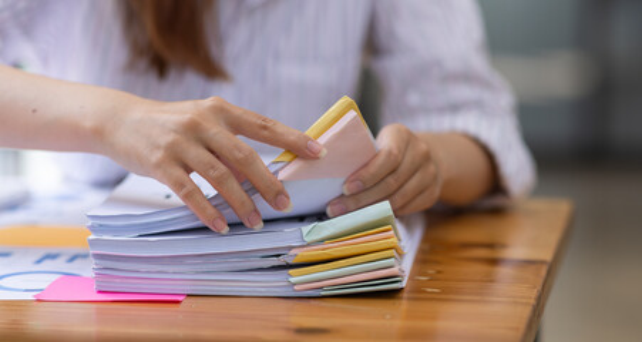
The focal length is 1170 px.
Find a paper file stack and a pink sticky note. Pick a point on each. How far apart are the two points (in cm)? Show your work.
Paper file stack: at (268, 254), depth: about 87.8 cm
Pink sticky note: at (91, 295), depth: about 86.5 cm
Offset in the image plane: about 13.3 cm
Depth offset = 87.8 - 86.5 = 1.3 cm
Total distance = sqrt(offset in the image plane^2 + depth offset^2) = sqrt(13.3^2 + 1.3^2) = 13.4 cm
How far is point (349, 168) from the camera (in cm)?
91.9
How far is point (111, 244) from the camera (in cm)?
87.3
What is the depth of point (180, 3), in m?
1.16
